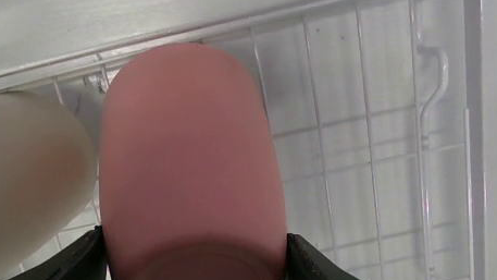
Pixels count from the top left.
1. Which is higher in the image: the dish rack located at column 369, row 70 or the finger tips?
The dish rack located at column 369, row 70.
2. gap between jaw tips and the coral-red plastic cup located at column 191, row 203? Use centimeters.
3.2
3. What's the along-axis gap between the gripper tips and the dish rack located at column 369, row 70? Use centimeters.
14.7
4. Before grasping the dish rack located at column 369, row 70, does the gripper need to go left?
No.
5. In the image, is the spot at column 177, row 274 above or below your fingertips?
Below.
